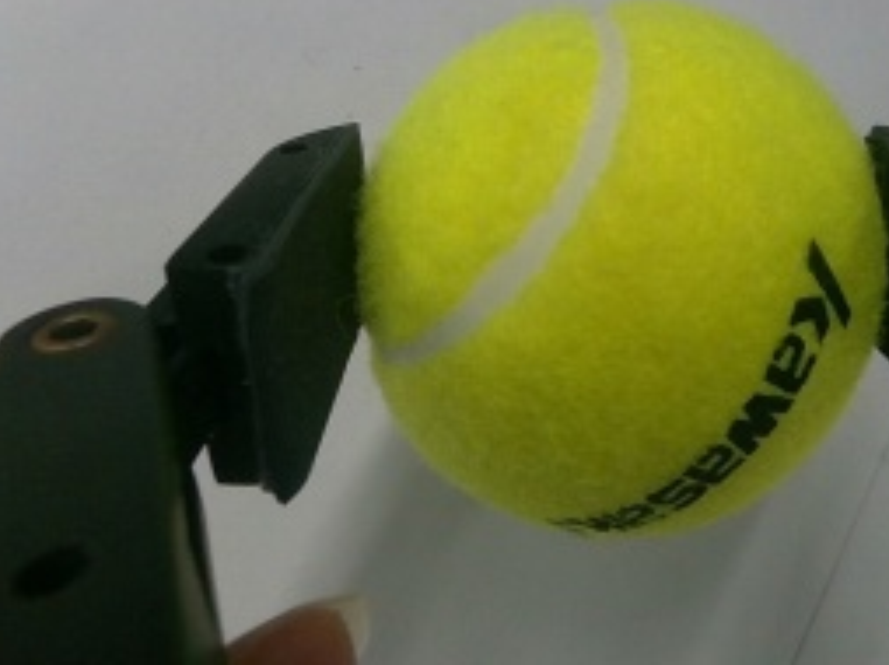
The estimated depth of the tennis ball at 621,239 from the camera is 0.08 m.
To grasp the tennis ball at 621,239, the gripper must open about 0.07 m.
